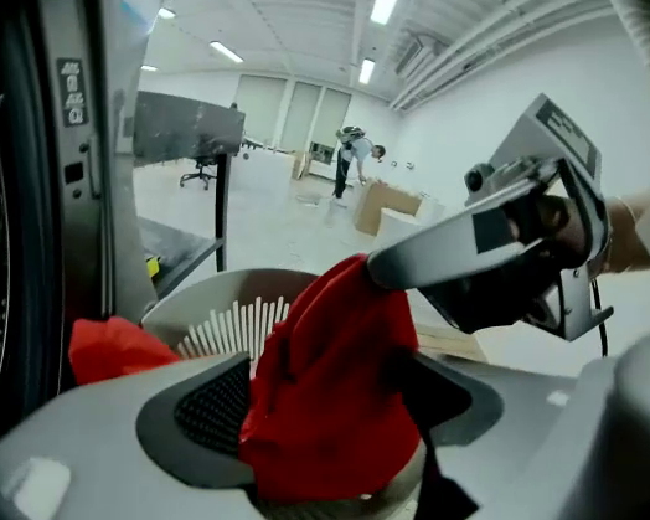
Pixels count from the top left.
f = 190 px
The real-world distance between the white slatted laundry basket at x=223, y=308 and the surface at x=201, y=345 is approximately 7.3 centimetres.
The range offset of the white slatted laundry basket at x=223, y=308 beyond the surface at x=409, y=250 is 19.2 centimetres.
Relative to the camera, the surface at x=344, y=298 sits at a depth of 11.1 centimetres.
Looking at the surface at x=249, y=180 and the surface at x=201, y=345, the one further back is the surface at x=249, y=180.
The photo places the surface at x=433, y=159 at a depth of 231.4 centimetres.
